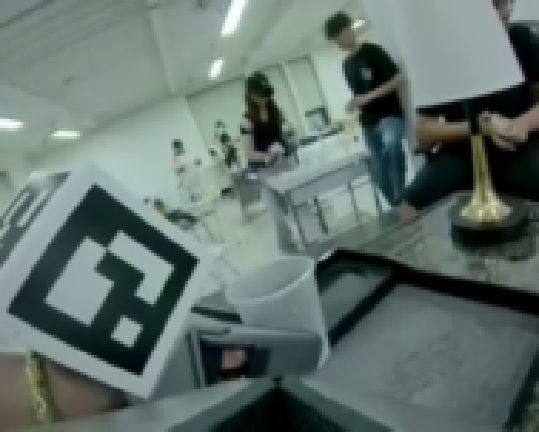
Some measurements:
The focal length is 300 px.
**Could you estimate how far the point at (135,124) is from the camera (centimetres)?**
455

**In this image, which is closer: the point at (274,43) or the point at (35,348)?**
point at (35,348)

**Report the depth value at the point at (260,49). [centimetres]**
456

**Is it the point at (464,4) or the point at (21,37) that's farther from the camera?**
point at (21,37)

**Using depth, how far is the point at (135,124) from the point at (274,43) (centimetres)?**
257

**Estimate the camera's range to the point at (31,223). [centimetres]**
9

